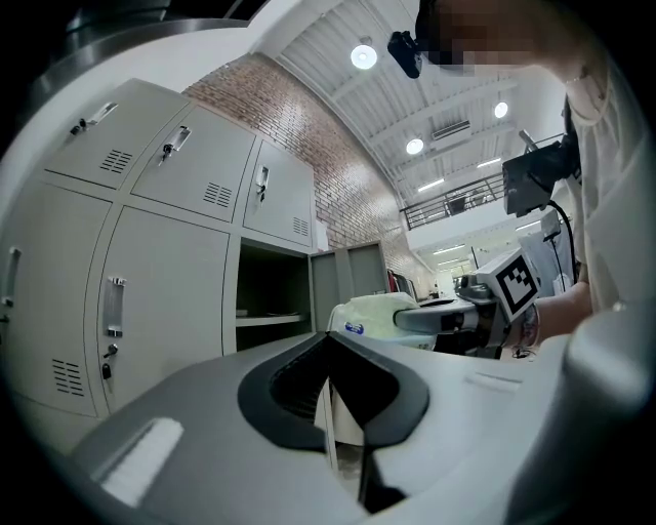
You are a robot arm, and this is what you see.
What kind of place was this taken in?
It looks like a bright indoor room with a high ceiling, a brick wall and an upper level with a railing.
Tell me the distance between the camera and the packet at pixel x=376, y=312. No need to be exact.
Roughly 206 mm
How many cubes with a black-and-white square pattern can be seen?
Just one
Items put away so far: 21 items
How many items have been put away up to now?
So far, 21 items have been put away.
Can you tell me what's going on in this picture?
A wide fisheye view shows grey lockers, one of them open, beside a person with a gripper device near a pale soft-looking packet.
